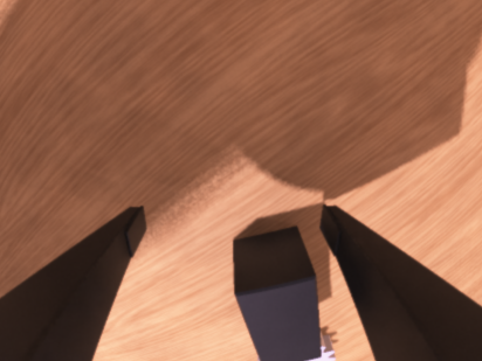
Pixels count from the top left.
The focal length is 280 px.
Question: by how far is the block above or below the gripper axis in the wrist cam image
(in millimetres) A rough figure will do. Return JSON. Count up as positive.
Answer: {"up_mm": -22}

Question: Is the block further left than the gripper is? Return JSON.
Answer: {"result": false}

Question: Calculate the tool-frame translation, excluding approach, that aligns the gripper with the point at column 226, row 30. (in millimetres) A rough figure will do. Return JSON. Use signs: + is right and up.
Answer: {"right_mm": -3, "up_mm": 70}

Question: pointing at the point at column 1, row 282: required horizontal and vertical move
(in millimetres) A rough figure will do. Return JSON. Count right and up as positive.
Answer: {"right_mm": -168, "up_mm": -77}

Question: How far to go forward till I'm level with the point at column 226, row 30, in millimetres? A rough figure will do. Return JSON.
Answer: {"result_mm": 12}

